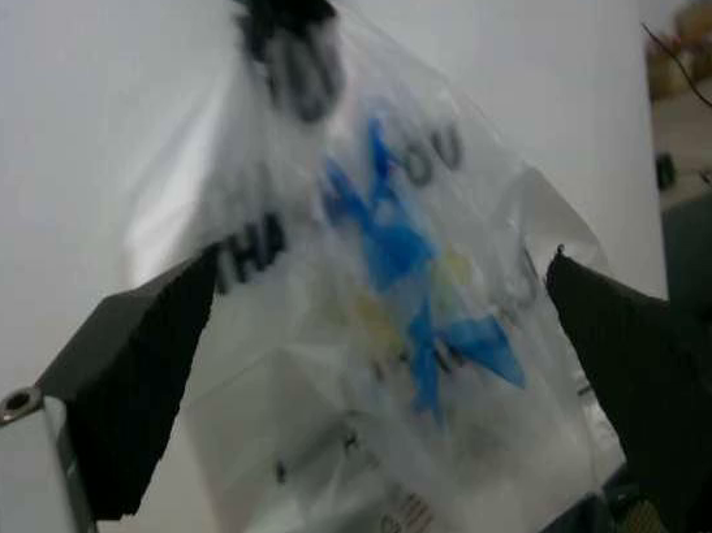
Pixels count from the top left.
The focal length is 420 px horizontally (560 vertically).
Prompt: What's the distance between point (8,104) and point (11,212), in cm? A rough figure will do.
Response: 6 cm

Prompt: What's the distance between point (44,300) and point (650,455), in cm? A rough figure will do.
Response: 40 cm

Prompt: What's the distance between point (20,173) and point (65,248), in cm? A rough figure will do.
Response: 6 cm

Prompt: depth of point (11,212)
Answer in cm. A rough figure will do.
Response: 33 cm

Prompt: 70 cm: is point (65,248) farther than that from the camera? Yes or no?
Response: no

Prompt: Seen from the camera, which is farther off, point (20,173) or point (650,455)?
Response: point (20,173)

